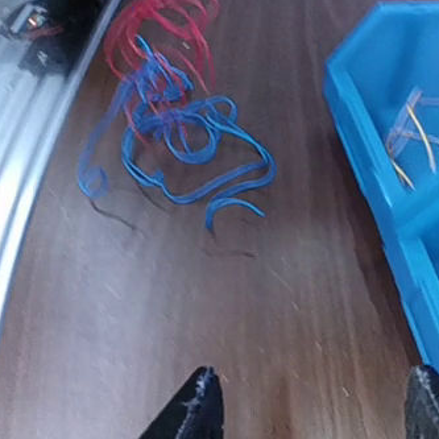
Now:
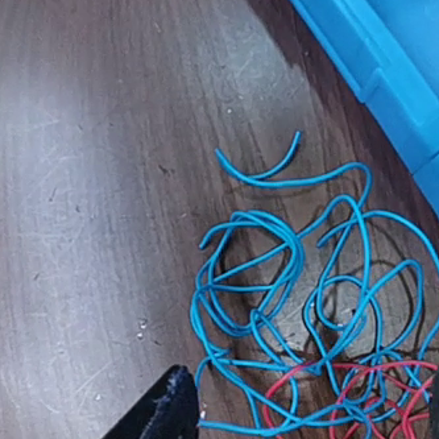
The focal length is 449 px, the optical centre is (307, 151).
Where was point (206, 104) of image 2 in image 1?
[322, 378]
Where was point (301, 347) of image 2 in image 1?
out of view
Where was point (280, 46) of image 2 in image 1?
[385, 340]
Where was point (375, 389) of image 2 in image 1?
out of view
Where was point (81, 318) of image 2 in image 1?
out of view
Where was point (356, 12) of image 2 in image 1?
out of view
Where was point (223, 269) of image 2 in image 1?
out of view
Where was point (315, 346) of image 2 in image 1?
out of view
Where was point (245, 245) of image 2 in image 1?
out of view
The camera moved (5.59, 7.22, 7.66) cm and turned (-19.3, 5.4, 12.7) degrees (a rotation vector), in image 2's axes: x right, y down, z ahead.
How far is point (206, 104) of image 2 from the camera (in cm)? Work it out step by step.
In image 1: (322, 378)
Lens distortion: too large to triangulate
Estimated depth ≈ 22.2 cm
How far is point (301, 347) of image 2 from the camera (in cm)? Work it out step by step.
In image 1: out of view, so can't triangulate
Estimated depth ≈ 18.8 cm
